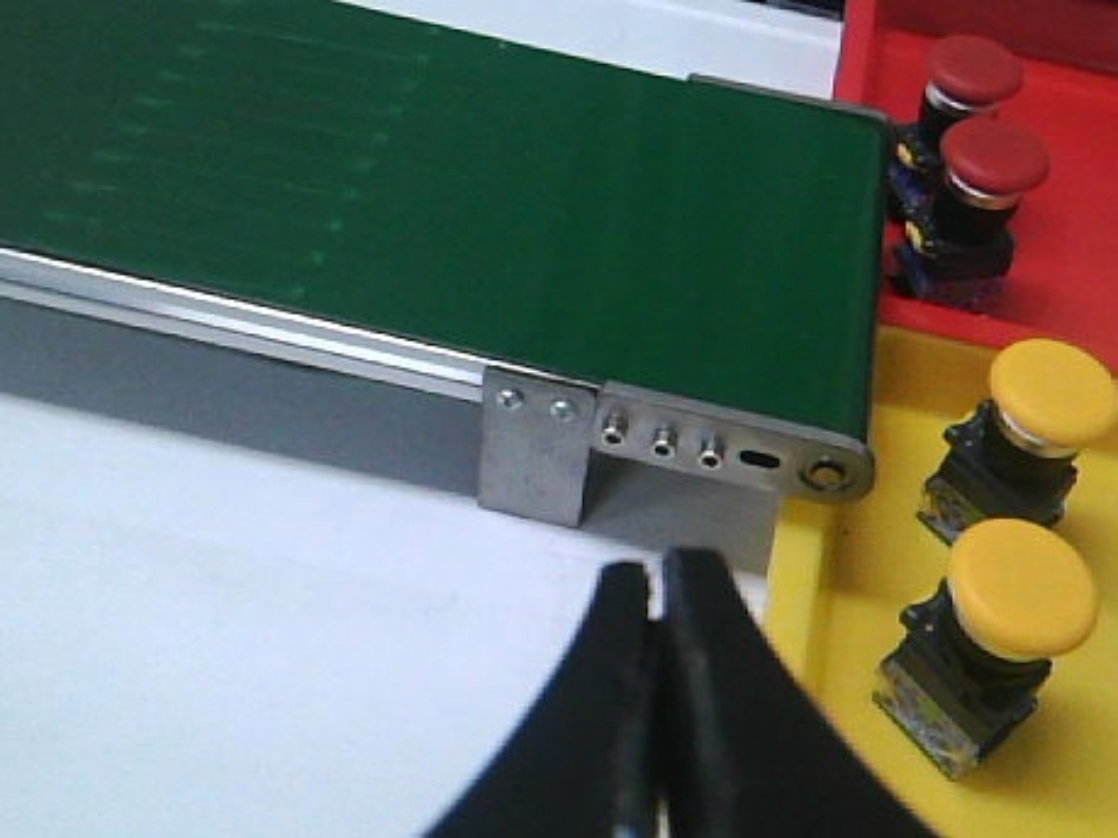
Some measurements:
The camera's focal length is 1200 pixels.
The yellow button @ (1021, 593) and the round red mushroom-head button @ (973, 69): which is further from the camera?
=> the round red mushroom-head button
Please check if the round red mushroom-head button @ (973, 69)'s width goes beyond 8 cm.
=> no
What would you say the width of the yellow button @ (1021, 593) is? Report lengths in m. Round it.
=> 0.04 m
